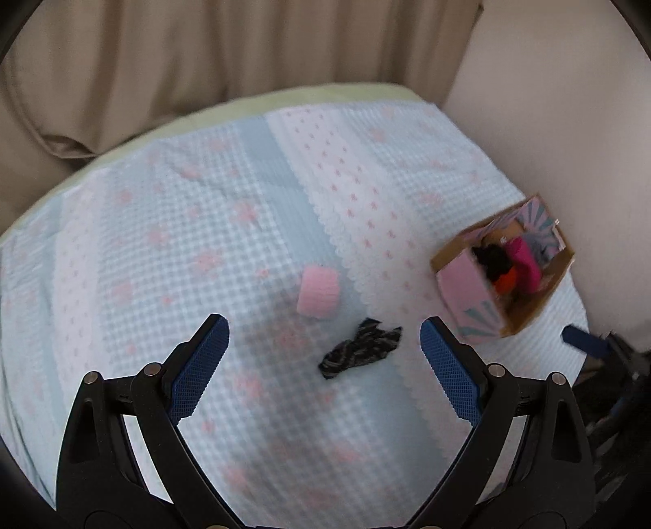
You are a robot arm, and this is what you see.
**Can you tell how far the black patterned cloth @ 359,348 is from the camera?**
32.5 cm

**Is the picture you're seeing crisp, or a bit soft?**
It's a bit soft, with fine details slightly blurred.

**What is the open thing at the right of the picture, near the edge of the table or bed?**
It's an open box with some colourful, soft-looking items inside.

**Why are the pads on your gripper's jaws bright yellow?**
They aren't yellow; they're blue.

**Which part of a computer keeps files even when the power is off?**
The storage drive, such as an SSD.

